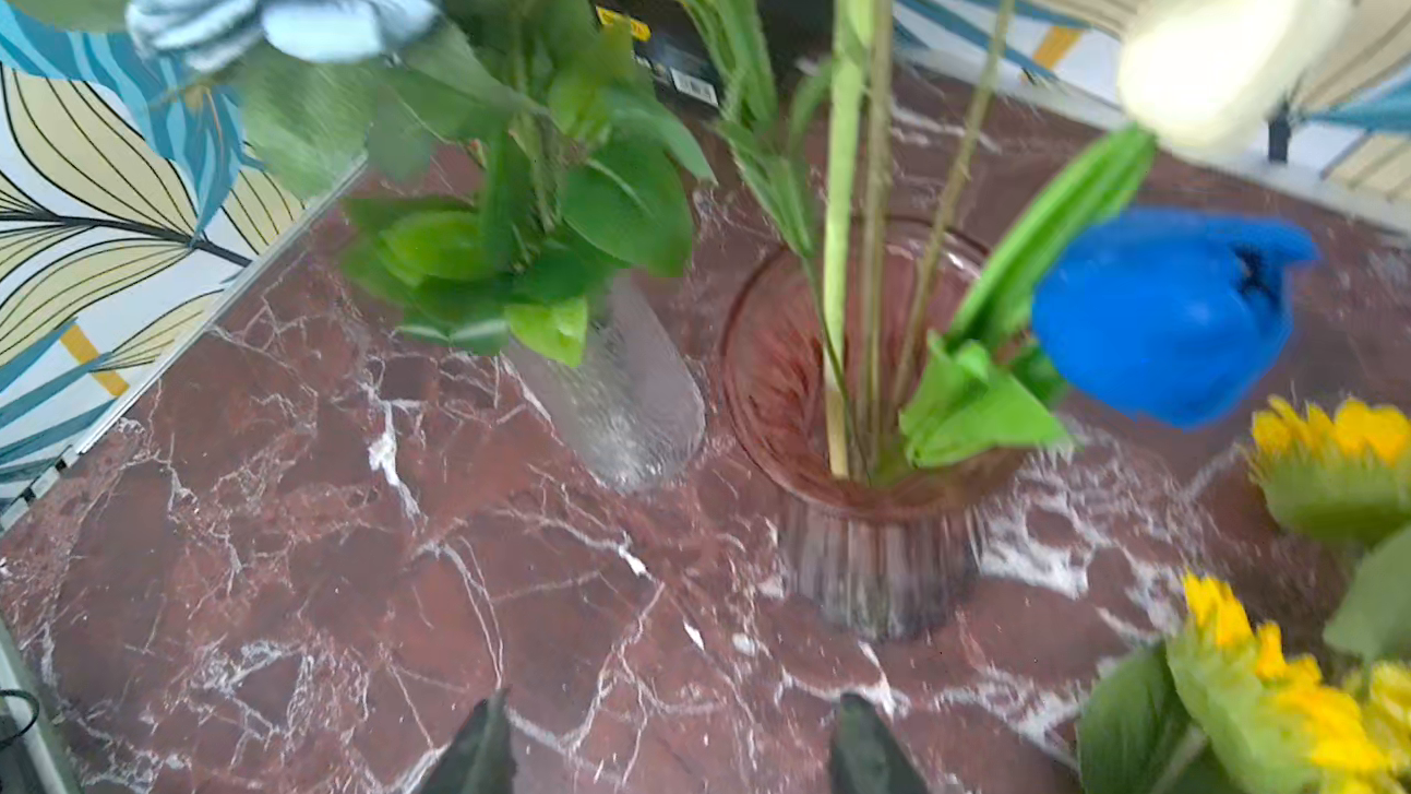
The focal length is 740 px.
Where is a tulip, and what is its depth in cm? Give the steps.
Position in the image: (1159, 305)
Edges: (1128, 412), (1197, 214)
Size in the image = √((1197 − 1128)² + (412 − 214)²) = 210 px
Actual size ≈ 3.6 cm
Distance = focal length × actual size / size in the image = 740 × 3.6 / 210 = 12.7 cm
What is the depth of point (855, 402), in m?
0.26
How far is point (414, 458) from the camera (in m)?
0.51
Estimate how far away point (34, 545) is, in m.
0.55
